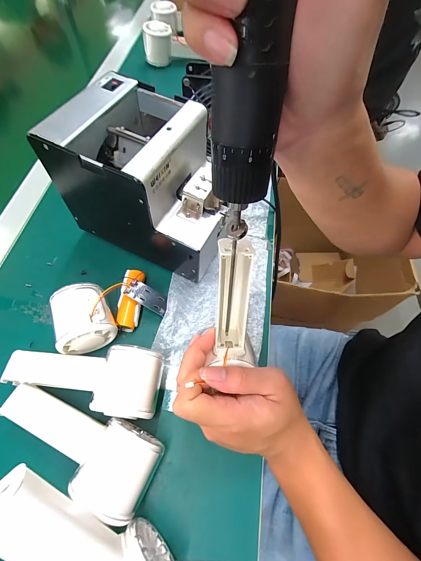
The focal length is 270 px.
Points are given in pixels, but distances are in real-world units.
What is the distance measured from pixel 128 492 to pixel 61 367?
13.0 centimetres

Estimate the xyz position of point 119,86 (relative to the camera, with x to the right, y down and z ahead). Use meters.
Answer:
(-0.097, -0.206, 0.284)

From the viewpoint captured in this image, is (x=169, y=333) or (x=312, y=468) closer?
(x=312, y=468)

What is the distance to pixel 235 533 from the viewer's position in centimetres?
23.5

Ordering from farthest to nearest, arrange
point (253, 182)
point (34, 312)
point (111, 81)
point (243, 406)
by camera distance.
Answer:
point (34, 312) → point (111, 81) → point (243, 406) → point (253, 182)

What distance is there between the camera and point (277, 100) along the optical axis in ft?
0.41

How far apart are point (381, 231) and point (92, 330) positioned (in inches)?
11.53

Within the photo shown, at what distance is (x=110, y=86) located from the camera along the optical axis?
0.920 feet

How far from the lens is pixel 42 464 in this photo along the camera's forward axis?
0.812 ft

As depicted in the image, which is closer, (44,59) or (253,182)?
(253,182)

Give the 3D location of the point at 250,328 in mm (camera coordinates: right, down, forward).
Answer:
(47, 58, 320)

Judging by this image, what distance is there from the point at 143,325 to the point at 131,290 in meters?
0.04

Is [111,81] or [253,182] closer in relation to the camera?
[253,182]

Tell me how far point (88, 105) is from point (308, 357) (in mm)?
464

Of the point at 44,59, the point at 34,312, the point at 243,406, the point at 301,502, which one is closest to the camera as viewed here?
the point at 243,406

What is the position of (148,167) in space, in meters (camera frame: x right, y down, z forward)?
(-0.054, -0.099, 0.235)

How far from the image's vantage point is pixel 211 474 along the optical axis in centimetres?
25.6

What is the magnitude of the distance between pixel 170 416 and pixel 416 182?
0.34m

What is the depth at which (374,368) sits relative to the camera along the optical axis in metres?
0.36

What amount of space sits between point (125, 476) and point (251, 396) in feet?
0.40

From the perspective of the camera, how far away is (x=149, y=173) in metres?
0.23

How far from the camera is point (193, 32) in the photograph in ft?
0.35

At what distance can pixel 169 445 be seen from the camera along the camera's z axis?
26.4cm
